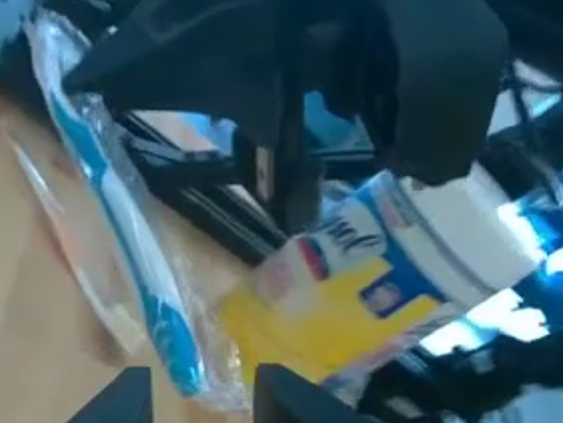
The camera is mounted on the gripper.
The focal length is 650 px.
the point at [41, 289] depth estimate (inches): 14.9
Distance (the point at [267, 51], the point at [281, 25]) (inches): 0.4
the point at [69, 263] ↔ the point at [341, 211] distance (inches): 7.3
